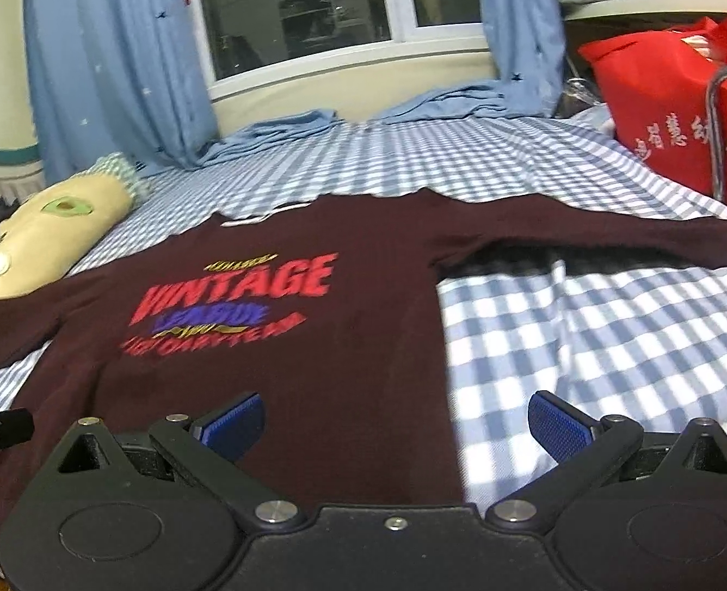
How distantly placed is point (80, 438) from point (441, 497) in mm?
192

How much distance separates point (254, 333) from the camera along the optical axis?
37.6cm

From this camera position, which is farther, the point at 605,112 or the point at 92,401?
the point at 605,112

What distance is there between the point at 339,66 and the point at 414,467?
1527 mm

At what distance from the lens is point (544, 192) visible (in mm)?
556

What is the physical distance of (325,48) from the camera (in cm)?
143.7

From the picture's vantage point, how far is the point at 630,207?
473 millimetres

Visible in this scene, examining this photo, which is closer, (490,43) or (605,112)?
(605,112)

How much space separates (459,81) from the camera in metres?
1.379

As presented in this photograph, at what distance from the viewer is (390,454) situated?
23.4cm

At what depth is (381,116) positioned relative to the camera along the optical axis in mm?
1368

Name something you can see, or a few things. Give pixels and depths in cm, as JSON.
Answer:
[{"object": "chrome bar", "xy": [718, 138], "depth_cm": 35.0}]

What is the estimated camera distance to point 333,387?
29.3 cm

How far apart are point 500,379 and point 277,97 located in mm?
1492

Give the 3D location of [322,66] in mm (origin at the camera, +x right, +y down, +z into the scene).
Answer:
(-171, -880, 1386)

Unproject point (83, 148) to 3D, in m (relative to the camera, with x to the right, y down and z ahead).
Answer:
(-1.288, -0.658, 1.436)

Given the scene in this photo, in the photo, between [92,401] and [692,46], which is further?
[692,46]

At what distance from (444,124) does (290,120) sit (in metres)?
0.626
